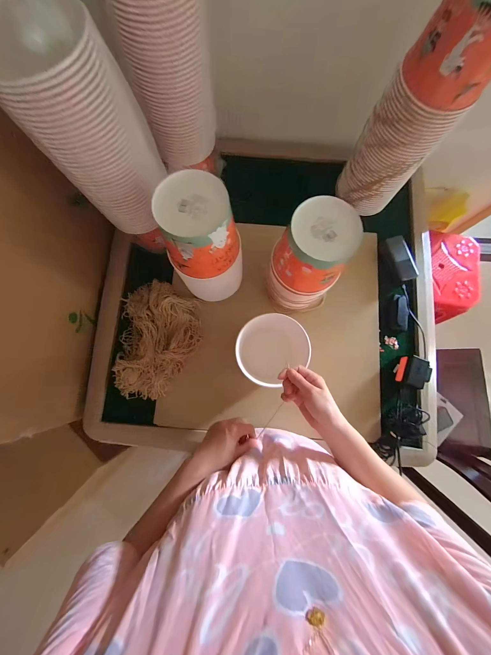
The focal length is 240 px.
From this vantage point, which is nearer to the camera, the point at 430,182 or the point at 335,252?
the point at 335,252

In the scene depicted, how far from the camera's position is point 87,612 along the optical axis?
21.6cm

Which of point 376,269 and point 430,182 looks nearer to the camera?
point 376,269

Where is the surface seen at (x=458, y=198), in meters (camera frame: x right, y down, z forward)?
(0.889, -0.539, 0.988)

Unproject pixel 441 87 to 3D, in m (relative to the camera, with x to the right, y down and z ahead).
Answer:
(0.335, -0.411, 0.405)

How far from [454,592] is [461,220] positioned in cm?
131.1

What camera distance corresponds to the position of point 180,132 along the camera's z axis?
520 mm

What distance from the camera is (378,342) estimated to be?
66.1 cm

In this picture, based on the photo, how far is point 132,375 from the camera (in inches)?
23.35

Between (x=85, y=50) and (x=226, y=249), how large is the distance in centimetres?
29.8

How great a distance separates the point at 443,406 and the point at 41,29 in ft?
4.474

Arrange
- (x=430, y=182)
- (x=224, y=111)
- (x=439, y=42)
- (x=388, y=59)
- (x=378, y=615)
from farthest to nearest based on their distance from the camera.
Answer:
(x=430, y=182)
(x=224, y=111)
(x=388, y=59)
(x=439, y=42)
(x=378, y=615)

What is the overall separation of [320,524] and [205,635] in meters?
0.142

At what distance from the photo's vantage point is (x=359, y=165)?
0.613m

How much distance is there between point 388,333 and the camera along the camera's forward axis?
26.21 inches

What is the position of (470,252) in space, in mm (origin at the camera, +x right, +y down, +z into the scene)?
(842, -280, 884)

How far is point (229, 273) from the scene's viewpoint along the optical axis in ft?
2.049

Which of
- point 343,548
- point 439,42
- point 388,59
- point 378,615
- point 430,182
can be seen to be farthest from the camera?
point 430,182

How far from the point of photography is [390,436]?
0.591 metres

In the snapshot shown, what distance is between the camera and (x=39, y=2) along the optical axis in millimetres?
245

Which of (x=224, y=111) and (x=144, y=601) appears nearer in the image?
(x=144, y=601)

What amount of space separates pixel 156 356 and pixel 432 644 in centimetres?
58.6

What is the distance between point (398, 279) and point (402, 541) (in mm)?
592
